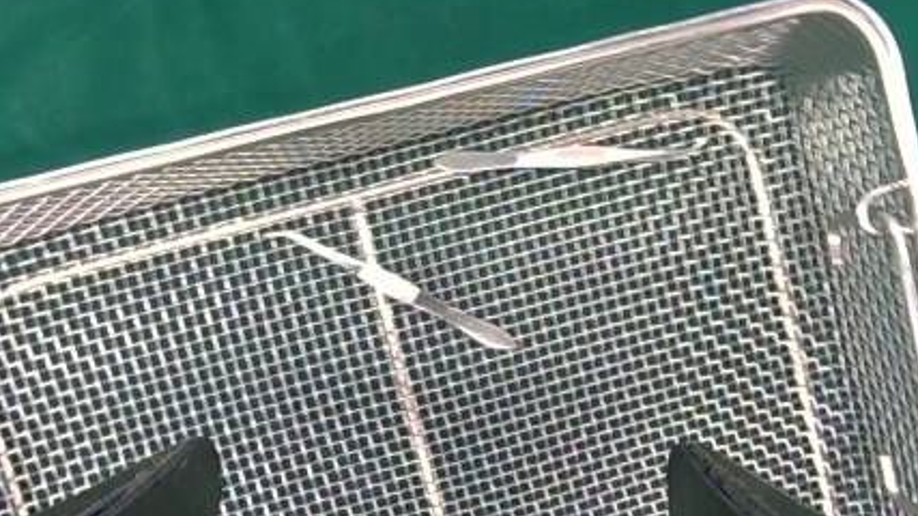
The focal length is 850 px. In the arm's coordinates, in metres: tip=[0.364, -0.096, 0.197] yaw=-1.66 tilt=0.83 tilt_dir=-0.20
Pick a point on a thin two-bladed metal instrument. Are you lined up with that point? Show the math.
Thin two-bladed metal instrument: at (390, 284)
Spot straight below the gripper: (413, 378)
Offset right in the picture ≈ -0.008 m
Offset up in the picture ≈ 0.035 m
Picture right, in the arm's axes = (cos(yaw), sin(yaw)) = (cos(-1.66), sin(-1.66)) = (-0.089, -0.996)
Picture up, in the arm's axes = (-sin(yaw), cos(yaw)) = (0.996, -0.089)
Move = offset right × picture right + offset up × picture up = -0.008 × (-0.089, -0.996) + 0.035 × (0.996, -0.089) = (0.036, 0.005) m
New position = tip + move = (0.364, -0.096) + (0.036, 0.005) = (0.400, -0.091) m
Length of the move = √(0.036² + 0.005²) = 0.036 m
Lined up (within 0.02 m)? 0.036 ≥ 0.02, so no
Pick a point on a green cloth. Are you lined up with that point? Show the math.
Green cloth: at (22, 5)
Spot straight below the gripper: (413, 378)
Offset right in the picture ≈ -0.138 m
Offset up in the picture ≈ 0.133 m
Picture right, in the arm's axes = (cos(yaw), sin(yaw)) = (cos(-1.66), sin(-1.66)) = (-0.089, -0.996)
Picture up, in the arm's axes = (-sin(yaw), cos(yaw)) = (0.996, -0.089)
Move = offset right × picture right + offset up × picture up = -0.138 × (-0.089, -0.996) + 0.133 × (0.996, -0.089) = (0.145, 0.126) m
New position = tip + move = (0.364, -0.096) + (0.145, 0.126) = (0.509, 0.030) m
Length of the move = √(0.145² + 0.126²) = 0.192 m
Lined up (within 0.02 m)? 0.192 ≥ 0.02, so no
